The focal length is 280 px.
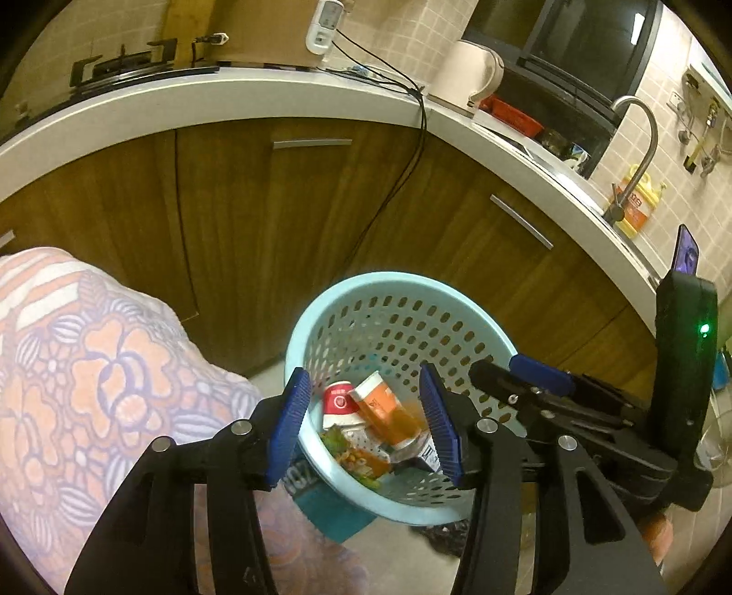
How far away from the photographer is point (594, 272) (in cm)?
35.5

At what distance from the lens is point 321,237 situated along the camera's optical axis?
56.2cm

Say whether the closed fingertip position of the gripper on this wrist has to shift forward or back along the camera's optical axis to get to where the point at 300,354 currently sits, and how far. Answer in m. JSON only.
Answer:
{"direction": "forward", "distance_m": 0.095}

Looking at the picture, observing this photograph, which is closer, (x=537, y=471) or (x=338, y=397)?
(x=537, y=471)

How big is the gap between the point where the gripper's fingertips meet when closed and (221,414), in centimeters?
8.6

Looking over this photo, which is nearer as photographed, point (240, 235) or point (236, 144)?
point (236, 144)

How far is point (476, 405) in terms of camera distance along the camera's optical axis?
1.114 ft

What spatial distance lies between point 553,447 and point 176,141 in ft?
1.268

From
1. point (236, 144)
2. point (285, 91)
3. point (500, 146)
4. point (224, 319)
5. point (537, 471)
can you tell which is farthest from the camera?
point (224, 319)

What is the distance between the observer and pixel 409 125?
43.9 centimetres

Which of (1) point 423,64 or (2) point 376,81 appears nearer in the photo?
(2) point 376,81

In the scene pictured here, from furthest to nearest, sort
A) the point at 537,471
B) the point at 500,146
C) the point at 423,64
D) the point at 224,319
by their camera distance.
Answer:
the point at 423,64, the point at 224,319, the point at 500,146, the point at 537,471

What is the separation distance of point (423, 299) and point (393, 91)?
16.98 inches

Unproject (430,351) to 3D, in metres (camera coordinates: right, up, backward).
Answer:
(0.093, -0.069, -0.396)

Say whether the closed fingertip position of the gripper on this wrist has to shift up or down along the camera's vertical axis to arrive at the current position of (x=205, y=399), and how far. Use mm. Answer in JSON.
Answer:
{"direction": "down", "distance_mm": 20}

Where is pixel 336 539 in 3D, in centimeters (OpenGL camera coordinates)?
(-4.4, -35.4, -31.1)

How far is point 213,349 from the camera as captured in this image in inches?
22.02

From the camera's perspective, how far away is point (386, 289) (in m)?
0.328

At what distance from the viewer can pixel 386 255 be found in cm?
69.0

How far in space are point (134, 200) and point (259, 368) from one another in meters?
0.647

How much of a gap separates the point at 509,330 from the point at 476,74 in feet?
2.255

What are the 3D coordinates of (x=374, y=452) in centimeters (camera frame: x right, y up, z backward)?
(1.1, -21.4, -36.3)

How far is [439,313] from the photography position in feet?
1.172

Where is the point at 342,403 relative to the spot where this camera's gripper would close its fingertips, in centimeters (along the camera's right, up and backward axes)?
(-3.5, -11.6, -27.5)

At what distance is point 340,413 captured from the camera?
39.8 cm

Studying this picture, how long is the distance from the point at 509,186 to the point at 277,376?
79.5 cm

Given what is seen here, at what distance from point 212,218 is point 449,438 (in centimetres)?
39.6
